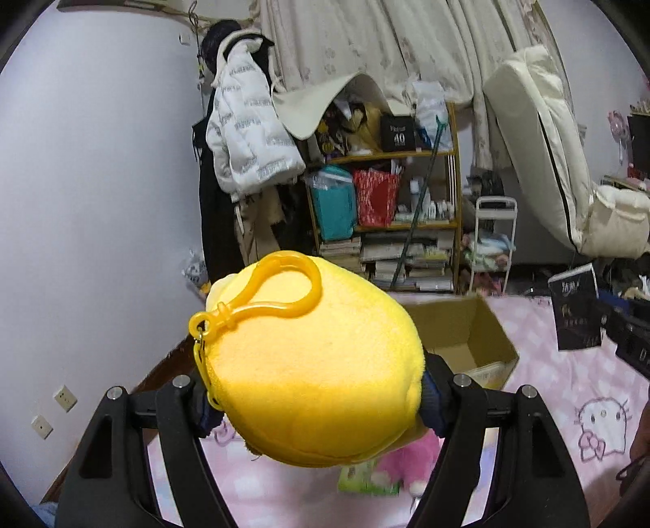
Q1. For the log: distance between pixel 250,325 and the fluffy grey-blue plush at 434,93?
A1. I can't answer that: there isn't a fluffy grey-blue plush in the photo.

Q2. Could you estimate how far the round yellow plush at 313,366 is from the camera?
A2. 74 millimeters

Q3. Give a pixel on a pink plush, and its distance along the optical axis in millimeters.
A3. 406,463, 187 millimeters

